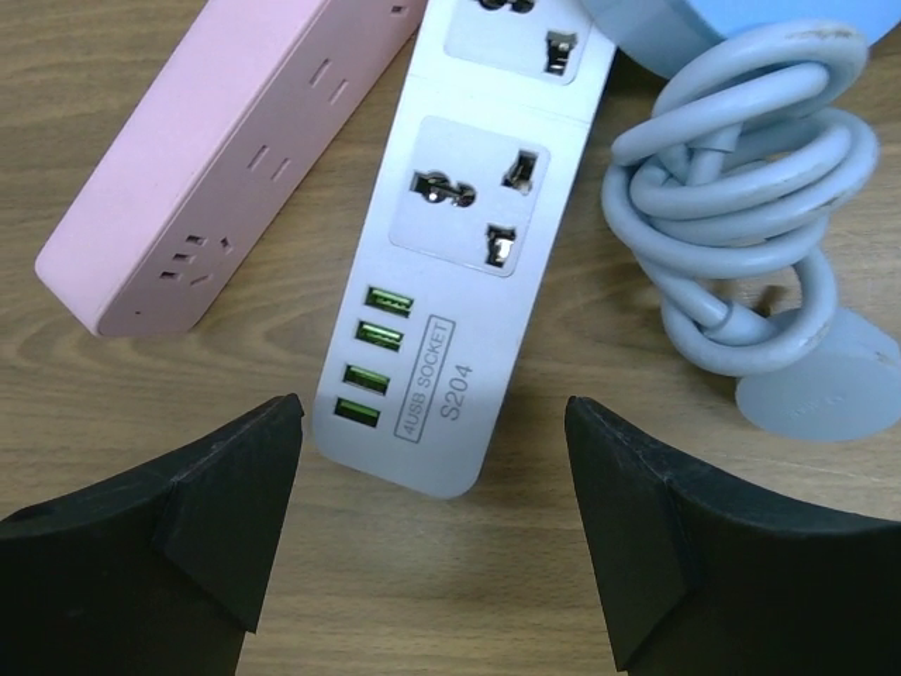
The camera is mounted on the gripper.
Q1. A tight bounding box around the white power strip located at (465,238) must grow to also include the pink strip located at (234,155). Which side edge has to be pushed outward, the right or left one?
a. left b. right
A1. a. left

Q2. From the camera's view, does the pink strip located at (234,155) add to the count of things on the gripper's right side?
a. yes b. no
A2. b. no

